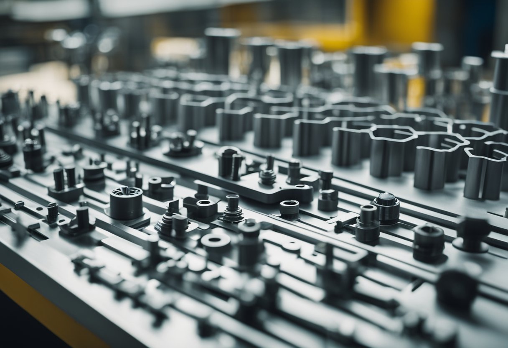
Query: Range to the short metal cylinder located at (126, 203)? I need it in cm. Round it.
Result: 60
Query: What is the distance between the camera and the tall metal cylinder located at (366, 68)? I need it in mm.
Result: 888
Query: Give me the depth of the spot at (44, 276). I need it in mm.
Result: 543
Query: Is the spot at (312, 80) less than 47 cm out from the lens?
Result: No
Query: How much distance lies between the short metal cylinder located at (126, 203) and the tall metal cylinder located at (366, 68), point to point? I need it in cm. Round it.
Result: 40
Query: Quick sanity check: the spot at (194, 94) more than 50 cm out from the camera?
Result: Yes
